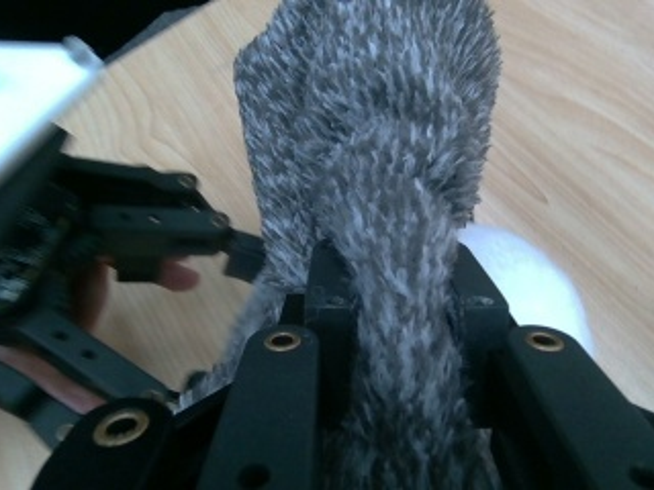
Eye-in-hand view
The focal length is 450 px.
By my estimate, the point at x=616, y=311 is 216 millimetres from the camera.
The distance between the camera and the point at x=195, y=264 comes out to 278 millimetres.
By my estimate, the floppy grey cloth near x=379, y=154 is 85 millimetres from the camera.
The difference in camera distance, the point at x=62, y=227 minus the point at x=534, y=372, is 92 millimetres.
The depth of the point at x=352, y=319 is 77 millimetres.
The scene depth at the point at x=207, y=297 is 267 millimetres.
Along the camera's viewing axis, the point at x=17, y=154 is 137 millimetres out.
